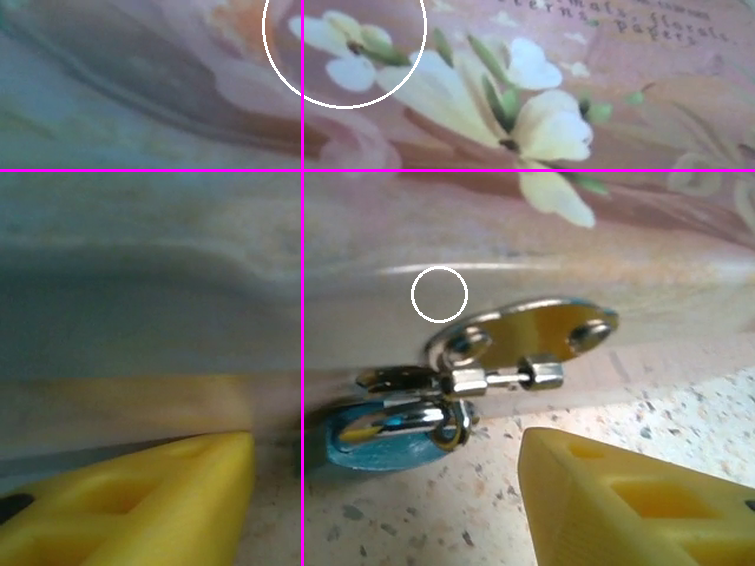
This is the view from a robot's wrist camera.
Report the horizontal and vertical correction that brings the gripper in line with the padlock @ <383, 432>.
The move is 0.0 cm right and 0.6 cm up.

